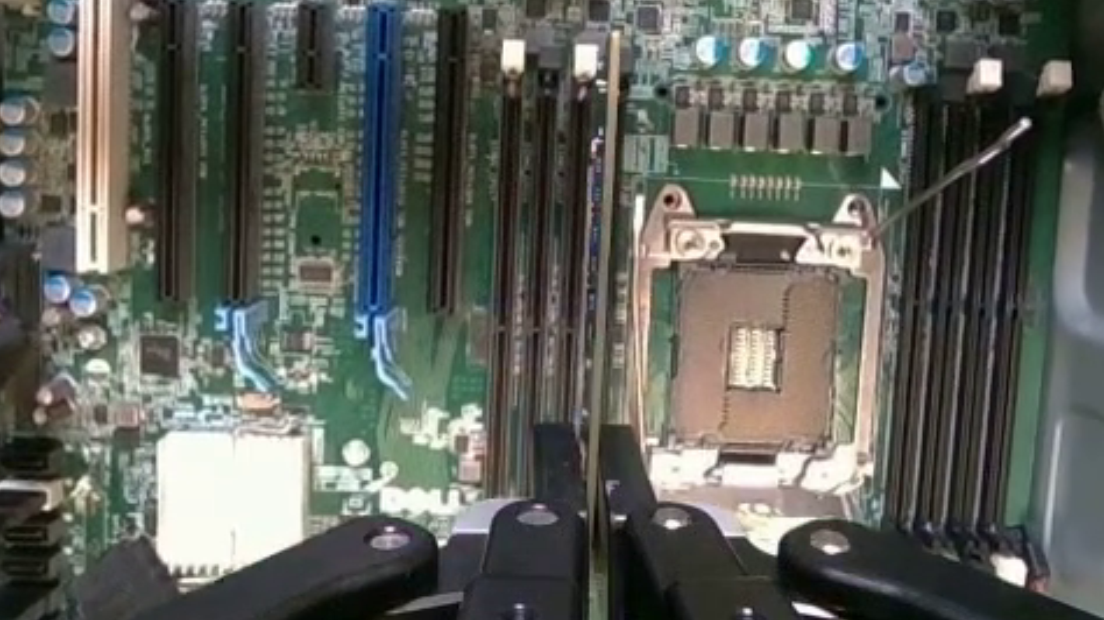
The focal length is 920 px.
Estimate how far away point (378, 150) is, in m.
0.270
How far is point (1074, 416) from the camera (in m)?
0.269
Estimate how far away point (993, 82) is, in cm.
25.6
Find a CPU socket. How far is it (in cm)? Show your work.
Pixel: (758, 362)
Edges: (748, 476), (761, 217)
Size in pixels = sqrt((761 - 748)^2 + (476 - 217)^2) = 259 px
True size: about 8.0 cm
Distance = focal length * true size / size in pixels = 920 * 8.0 / 259 = 28.4 cm
